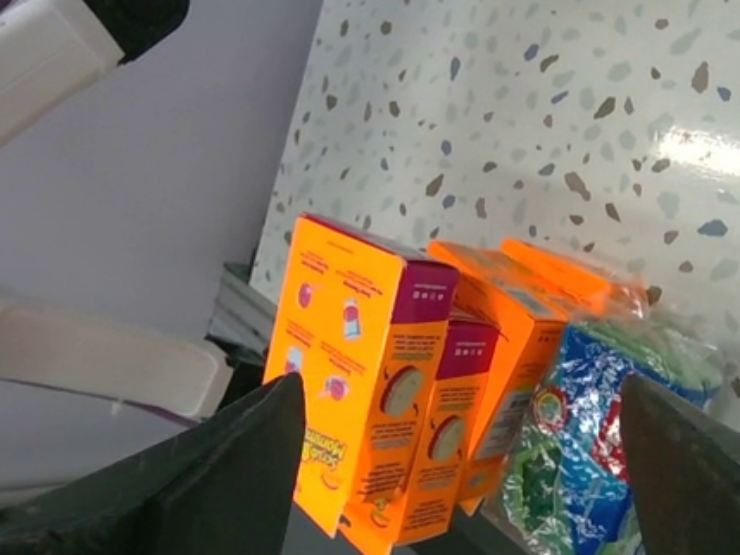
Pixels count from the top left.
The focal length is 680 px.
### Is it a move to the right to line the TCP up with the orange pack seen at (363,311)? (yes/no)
No

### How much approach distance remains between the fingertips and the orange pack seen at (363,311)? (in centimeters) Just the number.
13.6

